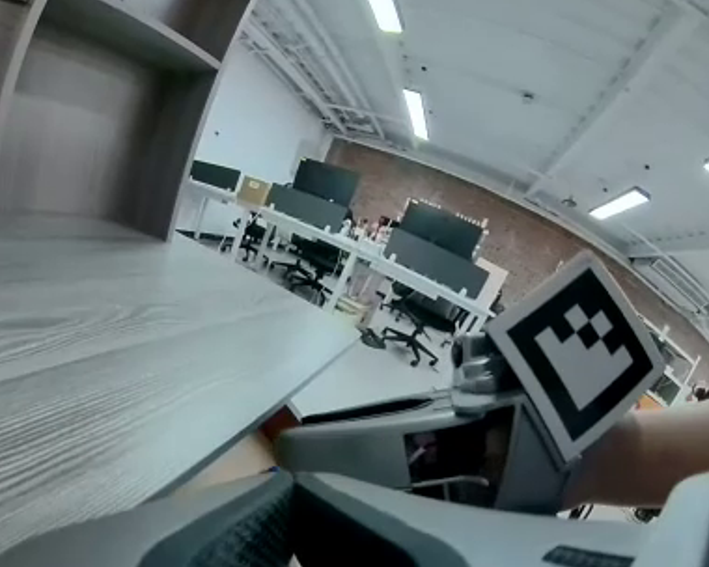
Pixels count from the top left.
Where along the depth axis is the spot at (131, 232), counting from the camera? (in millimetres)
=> approximately 342 millimetres
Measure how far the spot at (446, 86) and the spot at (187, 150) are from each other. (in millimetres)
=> approximately 3648 millimetres
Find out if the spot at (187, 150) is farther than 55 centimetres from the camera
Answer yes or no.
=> no
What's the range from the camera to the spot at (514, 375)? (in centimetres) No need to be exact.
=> approximately 12 centimetres
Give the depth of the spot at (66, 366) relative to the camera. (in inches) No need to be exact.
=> approximately 4 inches
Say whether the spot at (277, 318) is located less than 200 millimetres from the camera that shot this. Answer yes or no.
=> no
